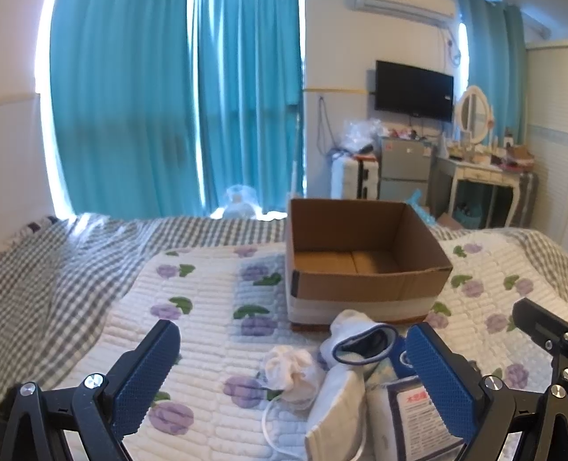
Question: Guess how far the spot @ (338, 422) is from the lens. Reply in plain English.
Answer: The camera is separated from the spot @ (338, 422) by 169 millimetres.

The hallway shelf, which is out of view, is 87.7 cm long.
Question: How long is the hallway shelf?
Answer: 87.7 cm

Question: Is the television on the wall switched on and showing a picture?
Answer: No, its screen is dark.

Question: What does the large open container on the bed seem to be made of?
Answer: Brown cardboard

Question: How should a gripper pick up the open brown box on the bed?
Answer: Grip one of its upright side walls by the top edge, gently enough not to crush it.

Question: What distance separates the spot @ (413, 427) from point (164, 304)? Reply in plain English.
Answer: The real-world distance between the spot @ (413, 427) and point (164, 304) is approximately 366 millimetres.

